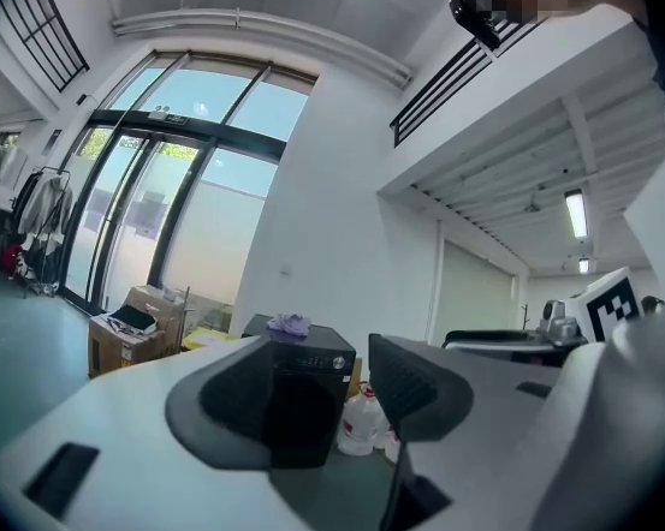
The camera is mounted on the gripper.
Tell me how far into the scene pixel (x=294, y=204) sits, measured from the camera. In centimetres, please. Looks like 167.3 centimetres.
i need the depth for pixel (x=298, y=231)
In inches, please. Estimated at 66.2 inches.
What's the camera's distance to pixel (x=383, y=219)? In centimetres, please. It's about 205.0 centimetres away.
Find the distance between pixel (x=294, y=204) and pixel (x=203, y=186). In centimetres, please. I'd say 111.6 centimetres.
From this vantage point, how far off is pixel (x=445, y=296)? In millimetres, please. 2532 millimetres or so.
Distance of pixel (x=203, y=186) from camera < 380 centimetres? yes
